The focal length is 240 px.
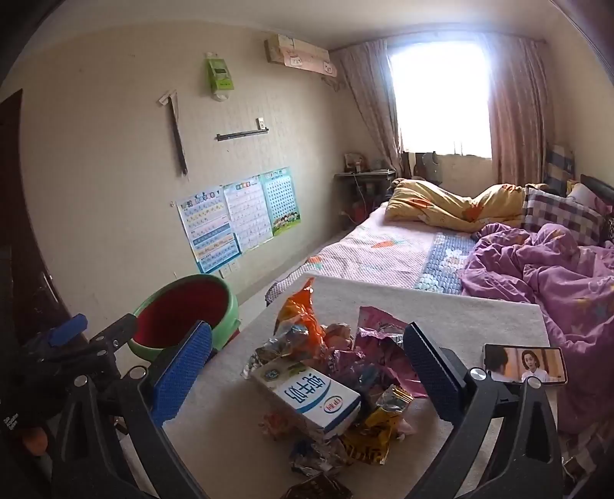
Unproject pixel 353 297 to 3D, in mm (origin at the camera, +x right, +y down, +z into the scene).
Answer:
(90, 72, 439)

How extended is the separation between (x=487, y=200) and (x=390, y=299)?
4.718 ft

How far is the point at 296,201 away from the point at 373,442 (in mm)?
2251

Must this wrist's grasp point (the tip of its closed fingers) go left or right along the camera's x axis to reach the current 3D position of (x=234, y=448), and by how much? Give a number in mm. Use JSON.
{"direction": "left", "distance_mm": 86}

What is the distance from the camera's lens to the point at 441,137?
210.0 cm

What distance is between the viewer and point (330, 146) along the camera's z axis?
258.7cm

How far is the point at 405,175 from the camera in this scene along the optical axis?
2544 millimetres

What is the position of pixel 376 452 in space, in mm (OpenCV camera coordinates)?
(66, 182, 159)

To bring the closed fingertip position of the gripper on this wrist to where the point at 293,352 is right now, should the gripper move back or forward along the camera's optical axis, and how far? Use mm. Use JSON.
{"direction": "forward", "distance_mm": 111}

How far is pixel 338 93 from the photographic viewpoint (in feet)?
8.255

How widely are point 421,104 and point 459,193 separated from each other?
44.34 inches

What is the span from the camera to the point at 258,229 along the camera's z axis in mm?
1967

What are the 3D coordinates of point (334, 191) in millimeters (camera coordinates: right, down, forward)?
(342, -830, 2781)

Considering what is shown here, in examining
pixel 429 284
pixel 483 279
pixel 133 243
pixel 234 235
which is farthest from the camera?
pixel 234 235

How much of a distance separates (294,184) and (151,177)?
137.0 centimetres

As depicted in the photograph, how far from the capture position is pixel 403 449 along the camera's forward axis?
0.173 m

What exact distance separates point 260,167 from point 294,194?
0.502 m

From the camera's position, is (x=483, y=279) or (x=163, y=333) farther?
(x=483, y=279)

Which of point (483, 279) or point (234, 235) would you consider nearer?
point (483, 279)

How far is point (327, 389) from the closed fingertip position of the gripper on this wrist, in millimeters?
111

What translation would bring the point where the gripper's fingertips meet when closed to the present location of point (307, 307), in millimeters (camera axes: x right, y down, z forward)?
(0, 25, 168)

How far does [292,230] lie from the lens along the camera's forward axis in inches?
90.95

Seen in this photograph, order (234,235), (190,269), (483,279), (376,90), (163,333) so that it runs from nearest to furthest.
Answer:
(163,333) < (483,279) < (190,269) < (234,235) < (376,90)

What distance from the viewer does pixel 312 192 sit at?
2456 mm

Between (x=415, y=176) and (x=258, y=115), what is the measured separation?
6.139 ft

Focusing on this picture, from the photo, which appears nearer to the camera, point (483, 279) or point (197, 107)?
point (483, 279)

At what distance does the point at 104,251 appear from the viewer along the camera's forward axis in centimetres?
101.5
